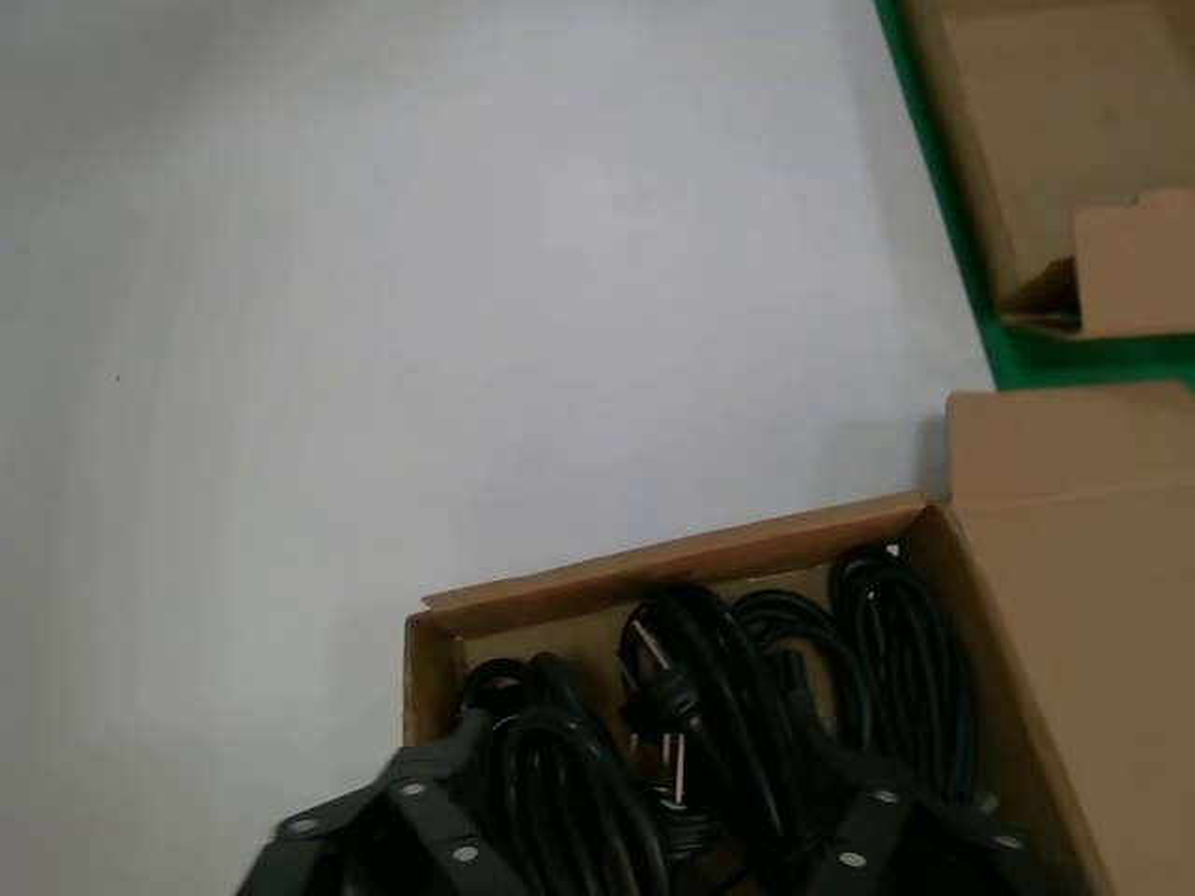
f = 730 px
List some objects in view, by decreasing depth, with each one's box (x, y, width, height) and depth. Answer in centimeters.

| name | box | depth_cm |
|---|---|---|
| brown cardboard box | [902, 0, 293, 338] | 38.2 |
| green mat | [876, 0, 319, 388] | 33.2 |
| brown cardboard box | [405, 385, 790, 511] | 26.0 |

